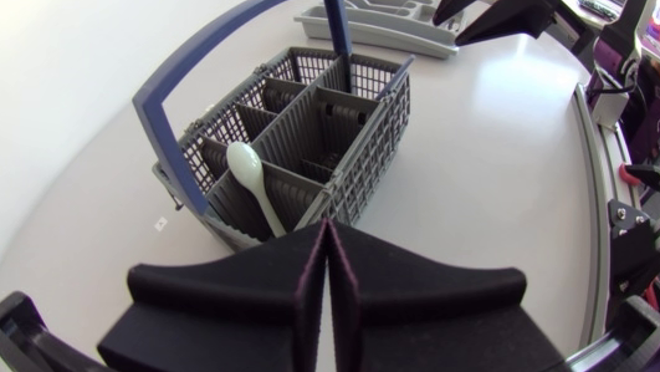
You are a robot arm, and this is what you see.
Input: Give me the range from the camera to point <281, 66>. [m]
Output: Point <281, 66> sits about 0.316 m away.
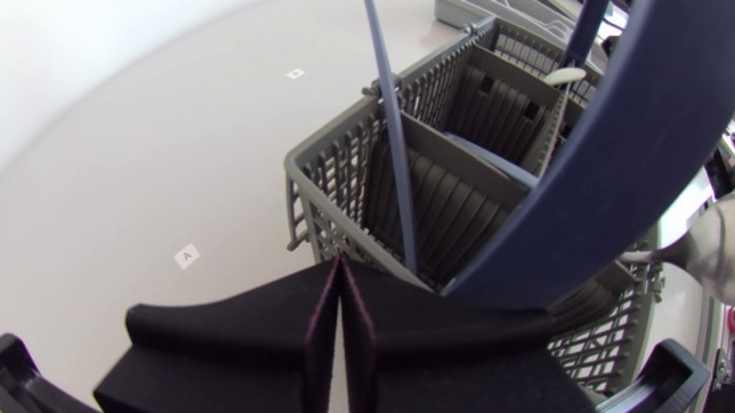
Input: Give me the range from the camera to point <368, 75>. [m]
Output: Point <368, 75> sits about 0.323 m away.
